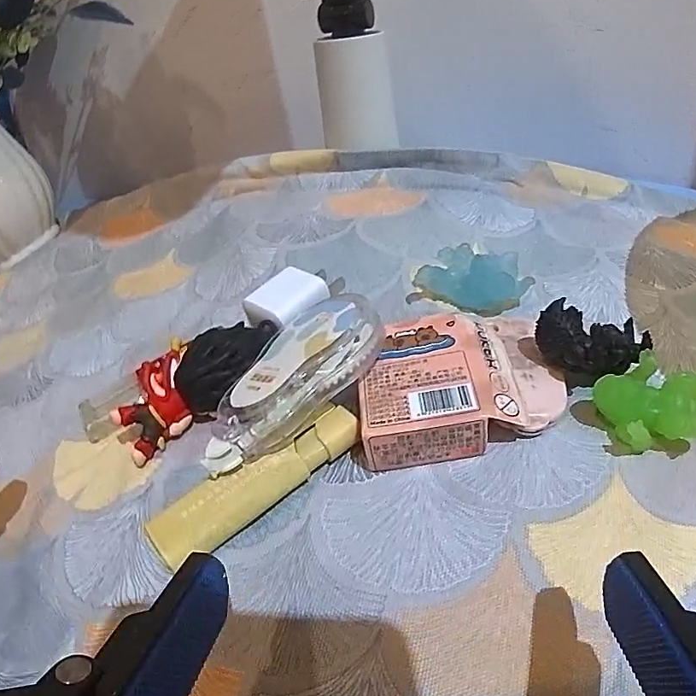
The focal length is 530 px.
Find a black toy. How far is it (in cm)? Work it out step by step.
Location: (587, 339)
Endpoints: (533, 333), (636, 364)
Size in pixels = sqrt((636 - 533)^2 + (364 - 333)^2) = 108 px
Physical size ≈ 3.8 cm
Distance = focal length * physical size / size in pixels = 530 * 3.8 / 108 = 18.6 cm
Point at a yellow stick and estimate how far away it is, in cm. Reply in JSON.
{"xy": [251, 494], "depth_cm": 15.5}
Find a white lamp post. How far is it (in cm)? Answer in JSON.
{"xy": [350, 22], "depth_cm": 24.5}
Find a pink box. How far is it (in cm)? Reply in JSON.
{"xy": [425, 402], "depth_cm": 16.6}
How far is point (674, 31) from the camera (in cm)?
26.0
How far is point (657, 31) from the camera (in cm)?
26.4
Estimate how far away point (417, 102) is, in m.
0.347
